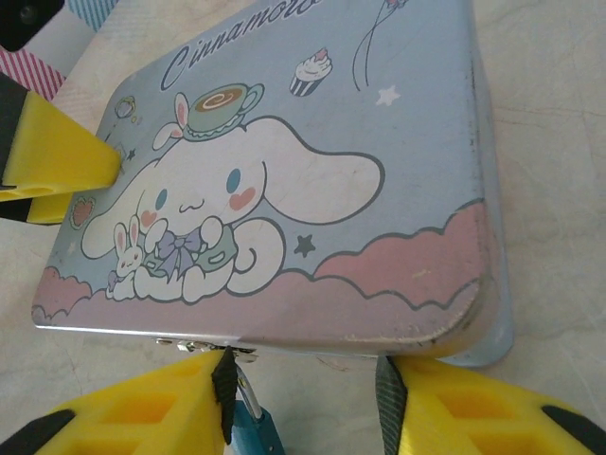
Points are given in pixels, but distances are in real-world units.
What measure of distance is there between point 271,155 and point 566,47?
0.442ft

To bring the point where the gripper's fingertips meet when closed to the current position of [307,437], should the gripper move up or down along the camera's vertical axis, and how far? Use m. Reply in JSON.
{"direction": "down", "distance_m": 0.047}

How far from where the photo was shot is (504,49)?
164 mm

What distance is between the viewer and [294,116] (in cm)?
10.5

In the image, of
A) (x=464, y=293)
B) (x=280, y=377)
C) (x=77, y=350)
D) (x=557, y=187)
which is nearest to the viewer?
(x=464, y=293)

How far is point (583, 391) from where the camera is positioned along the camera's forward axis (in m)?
0.107

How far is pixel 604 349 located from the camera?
0.108 m

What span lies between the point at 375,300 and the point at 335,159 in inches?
1.43

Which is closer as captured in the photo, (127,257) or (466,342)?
(466,342)

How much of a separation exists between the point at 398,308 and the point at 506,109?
0.125m

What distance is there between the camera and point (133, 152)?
154mm

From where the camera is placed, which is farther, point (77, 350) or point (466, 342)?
point (77, 350)

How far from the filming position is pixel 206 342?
3.81 inches

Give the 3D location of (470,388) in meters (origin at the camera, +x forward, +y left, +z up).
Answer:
(0.070, -0.033, -0.030)

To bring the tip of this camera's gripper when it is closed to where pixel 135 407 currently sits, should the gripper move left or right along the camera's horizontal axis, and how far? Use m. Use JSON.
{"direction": "left", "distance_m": 0.033}

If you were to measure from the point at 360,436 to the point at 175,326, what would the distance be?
8.2 cm

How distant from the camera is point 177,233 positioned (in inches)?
4.57

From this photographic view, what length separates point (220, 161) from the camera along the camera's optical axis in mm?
117

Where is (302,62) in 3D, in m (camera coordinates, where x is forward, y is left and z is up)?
(0.112, -0.001, 0.050)

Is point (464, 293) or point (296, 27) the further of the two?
point (296, 27)

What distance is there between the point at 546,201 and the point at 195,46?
15.1 centimetres

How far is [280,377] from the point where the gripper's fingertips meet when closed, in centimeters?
7.6

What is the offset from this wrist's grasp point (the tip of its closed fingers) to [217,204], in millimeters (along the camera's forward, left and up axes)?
(18, 26, 42)

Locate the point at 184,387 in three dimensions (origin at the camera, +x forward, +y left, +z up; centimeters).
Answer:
(7.2, 2.2, -3.1)

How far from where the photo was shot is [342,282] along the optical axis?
7.8cm

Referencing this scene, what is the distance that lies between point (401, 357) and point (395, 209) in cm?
3.3

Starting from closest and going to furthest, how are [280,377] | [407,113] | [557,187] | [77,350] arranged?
1. [407,113]
2. [557,187]
3. [280,377]
4. [77,350]
